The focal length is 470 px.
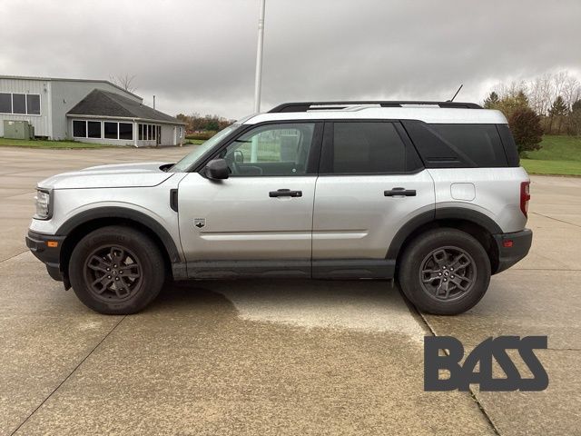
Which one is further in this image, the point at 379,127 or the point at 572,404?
the point at 379,127

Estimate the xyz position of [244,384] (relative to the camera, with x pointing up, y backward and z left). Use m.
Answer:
(-1.12, -3.16, 0.31)

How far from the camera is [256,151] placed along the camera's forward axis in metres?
4.43

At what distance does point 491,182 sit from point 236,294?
2.75m

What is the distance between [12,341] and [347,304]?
9.72 ft

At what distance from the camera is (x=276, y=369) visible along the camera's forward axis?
11.1ft

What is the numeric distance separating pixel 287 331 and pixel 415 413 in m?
1.45

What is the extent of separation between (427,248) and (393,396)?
1691 millimetres

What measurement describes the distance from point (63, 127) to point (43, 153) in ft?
44.4

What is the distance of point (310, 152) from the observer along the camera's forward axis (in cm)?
439

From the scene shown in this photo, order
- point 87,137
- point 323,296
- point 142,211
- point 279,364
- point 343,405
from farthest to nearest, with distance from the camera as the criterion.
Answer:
1. point 87,137
2. point 323,296
3. point 142,211
4. point 279,364
5. point 343,405

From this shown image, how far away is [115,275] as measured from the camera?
4.30m

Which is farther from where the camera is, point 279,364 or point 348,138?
point 348,138

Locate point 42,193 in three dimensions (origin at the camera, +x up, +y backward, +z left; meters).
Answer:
(0.22, -4.29, 2.26)

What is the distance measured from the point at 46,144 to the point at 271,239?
36.2 m

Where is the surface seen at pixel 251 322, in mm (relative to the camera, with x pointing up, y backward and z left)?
(-937, -4238, 356)

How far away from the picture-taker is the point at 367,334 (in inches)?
157

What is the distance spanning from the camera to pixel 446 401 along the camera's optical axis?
118 inches

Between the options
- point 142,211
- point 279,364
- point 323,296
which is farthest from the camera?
point 323,296

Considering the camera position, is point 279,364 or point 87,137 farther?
point 87,137

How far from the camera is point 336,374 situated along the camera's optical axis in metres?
3.31

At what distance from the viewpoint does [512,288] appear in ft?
17.7

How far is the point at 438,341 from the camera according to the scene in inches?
153
